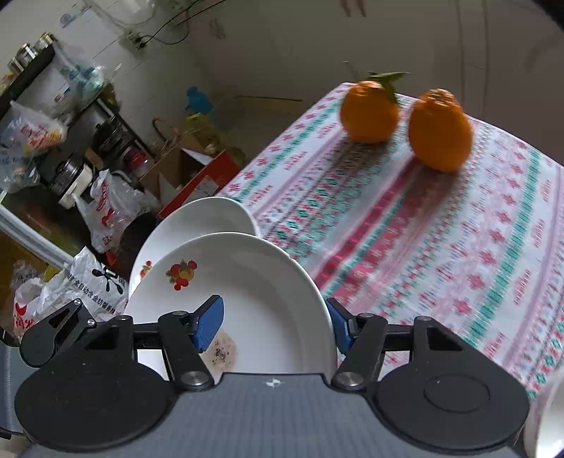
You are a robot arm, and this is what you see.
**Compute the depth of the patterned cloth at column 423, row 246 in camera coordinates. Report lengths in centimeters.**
21.9 centimeters

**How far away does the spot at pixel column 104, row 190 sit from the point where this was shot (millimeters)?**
990 millimeters

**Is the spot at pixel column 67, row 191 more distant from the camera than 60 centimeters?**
yes

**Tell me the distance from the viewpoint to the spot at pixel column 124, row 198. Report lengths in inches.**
41.4 inches

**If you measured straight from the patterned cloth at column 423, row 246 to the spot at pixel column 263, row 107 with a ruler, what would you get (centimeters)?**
154.1 centimeters

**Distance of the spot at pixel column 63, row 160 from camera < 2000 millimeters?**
yes

